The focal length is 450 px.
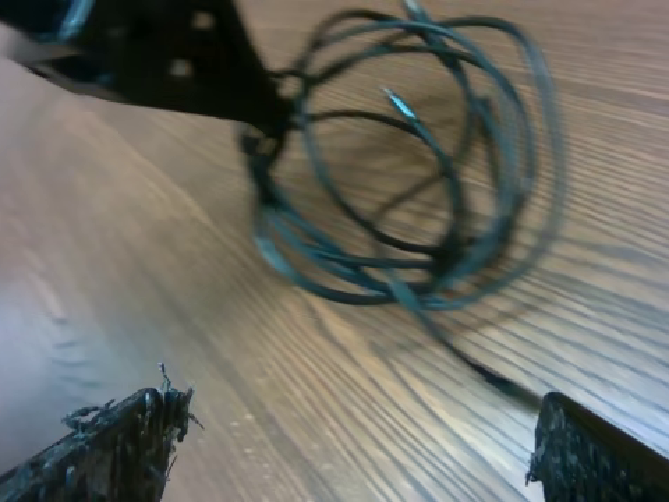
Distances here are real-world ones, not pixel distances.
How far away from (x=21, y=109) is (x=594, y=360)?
0.882m

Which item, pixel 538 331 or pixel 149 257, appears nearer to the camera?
pixel 538 331

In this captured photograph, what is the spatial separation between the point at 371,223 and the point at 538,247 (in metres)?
0.111

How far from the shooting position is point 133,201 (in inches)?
18.95

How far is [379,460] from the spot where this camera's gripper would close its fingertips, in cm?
16.1

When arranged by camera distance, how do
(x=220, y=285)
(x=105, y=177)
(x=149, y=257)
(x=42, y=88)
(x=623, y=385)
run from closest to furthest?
(x=623, y=385), (x=220, y=285), (x=149, y=257), (x=105, y=177), (x=42, y=88)

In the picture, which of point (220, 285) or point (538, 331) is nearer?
point (538, 331)

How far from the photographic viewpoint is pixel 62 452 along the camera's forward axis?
67 millimetres

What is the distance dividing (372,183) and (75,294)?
317 mm

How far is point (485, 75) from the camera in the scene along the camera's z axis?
32.4cm

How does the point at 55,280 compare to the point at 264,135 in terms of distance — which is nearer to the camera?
the point at 264,135

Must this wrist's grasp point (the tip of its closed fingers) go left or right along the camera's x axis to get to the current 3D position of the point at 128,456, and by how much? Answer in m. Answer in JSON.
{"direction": "left", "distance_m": 0.039}

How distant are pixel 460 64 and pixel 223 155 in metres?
0.231

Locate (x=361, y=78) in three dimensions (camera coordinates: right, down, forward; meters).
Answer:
(0.024, -0.150, 0.393)

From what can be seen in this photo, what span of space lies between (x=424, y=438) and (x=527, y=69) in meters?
0.253

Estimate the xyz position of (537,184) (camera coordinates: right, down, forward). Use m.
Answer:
(0.122, -0.040, 0.263)

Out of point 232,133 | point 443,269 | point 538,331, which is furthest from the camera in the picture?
point 232,133

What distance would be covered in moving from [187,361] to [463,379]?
0.203 meters

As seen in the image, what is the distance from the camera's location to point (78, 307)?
438 mm

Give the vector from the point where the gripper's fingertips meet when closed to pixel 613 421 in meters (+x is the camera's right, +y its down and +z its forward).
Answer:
(0.119, 0.042, 0.098)

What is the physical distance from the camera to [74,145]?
2.060ft

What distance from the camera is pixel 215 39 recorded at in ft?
0.611

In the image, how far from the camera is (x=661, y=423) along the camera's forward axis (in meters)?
0.184

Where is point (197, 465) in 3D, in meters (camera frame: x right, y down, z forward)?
(-0.086, 0.135, 0.291)

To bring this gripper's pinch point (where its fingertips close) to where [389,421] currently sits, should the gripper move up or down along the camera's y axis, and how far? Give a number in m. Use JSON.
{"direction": "down", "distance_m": 0.058}

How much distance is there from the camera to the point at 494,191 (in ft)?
0.906

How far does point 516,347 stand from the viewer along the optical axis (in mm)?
228
